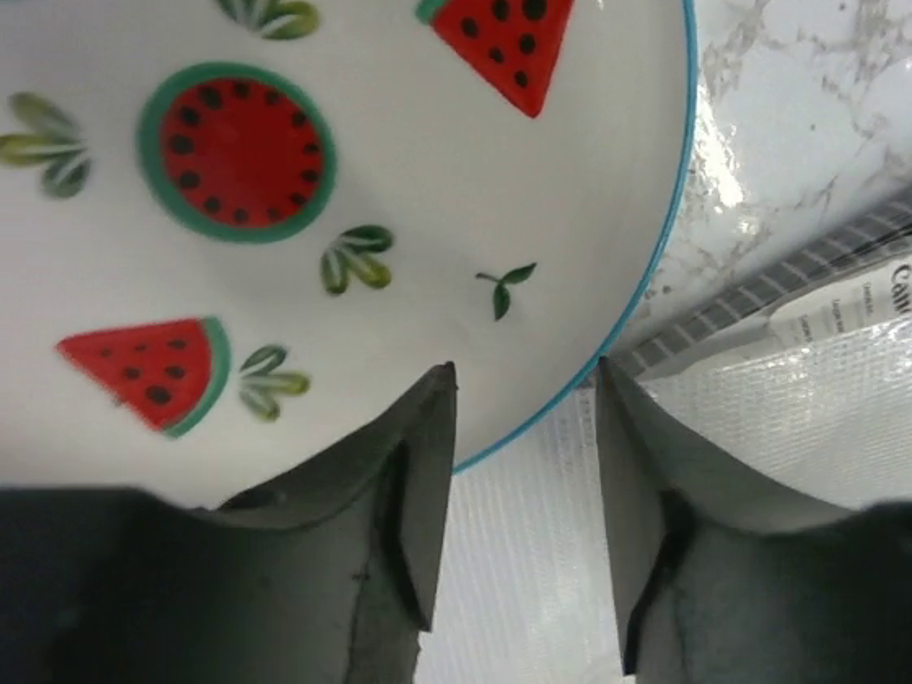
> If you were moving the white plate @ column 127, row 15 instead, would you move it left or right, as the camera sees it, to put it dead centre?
right
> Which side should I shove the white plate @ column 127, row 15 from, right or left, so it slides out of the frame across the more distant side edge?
left
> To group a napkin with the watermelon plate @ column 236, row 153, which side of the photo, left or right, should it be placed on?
left
